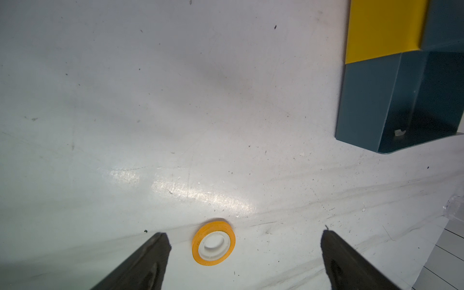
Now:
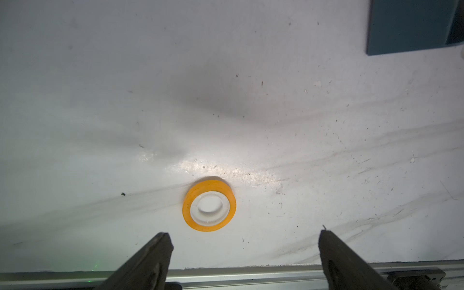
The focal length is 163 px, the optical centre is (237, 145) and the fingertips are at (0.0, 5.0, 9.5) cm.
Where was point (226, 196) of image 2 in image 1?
[229, 235]
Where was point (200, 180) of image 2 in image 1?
[209, 221]
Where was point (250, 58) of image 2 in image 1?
[259, 135]
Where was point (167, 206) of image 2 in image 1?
[179, 242]
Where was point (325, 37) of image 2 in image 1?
[309, 126]
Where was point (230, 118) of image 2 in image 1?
[240, 174]
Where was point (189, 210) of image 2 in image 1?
[198, 247]
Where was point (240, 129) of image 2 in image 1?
[245, 183]
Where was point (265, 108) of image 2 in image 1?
[266, 168]
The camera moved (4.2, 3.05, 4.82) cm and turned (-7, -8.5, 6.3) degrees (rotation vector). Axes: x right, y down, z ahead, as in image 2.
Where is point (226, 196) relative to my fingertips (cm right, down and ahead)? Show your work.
Same point in image 1: (229, 235)
Lens distortion: small
Without the rotation = (229, 235) rotated by (7, 8.5, -6.3) degrees = (261, 210)
Disparity in x = 261 - 226 = 35 px
Pixels from centre = 261 - 237 = 24 px
Depth = (focal length * move right - pixels from centre * move ahead) / disparity = (163 * 4.2 - 24 * 4.82) / 35 = (684.6 - 115.68) / 35 = 568.92 / 35 = 16.3 cm
Right of the camera: about -1.1 cm
Down from the camera: about 4.8 cm
Offset = (right, down, depth) - fingertips = (-1.1, 4.8, 16.3) - (0.0, 5.0, 9.5) = (-1.1, -0.2, 6.8) cm
Would closing now pinch that exact spot? no
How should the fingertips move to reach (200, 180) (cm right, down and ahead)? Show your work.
Same point in image 1: (209, 221)
Lens distortion: small
Without the rotation = (209, 221) rotated by (7, 8.5, -6.3) degrees = (241, 198)
Disparity in x = 241 - 200 = 41 px
Pixels from centre = 241 - 237 = 4 px
Depth = (focal length * move right - pixels from centre * move ahead) / disparity = (163 * 4.2 - 4 * 4.82) / 41 = (684.6 - 19.28) / 41 = 665.32 / 41 = 16.2 cm
Right of the camera: about -3.7 cm
Down from the camera: about 3.3 cm
Offset = (right, down, depth) - fingertips = (-3.7, 3.3, 16.2) - (0.0, 5.0, 9.5) = (-3.7, -1.7, 6.7) cm
Would closing now pinch that exact spot? no
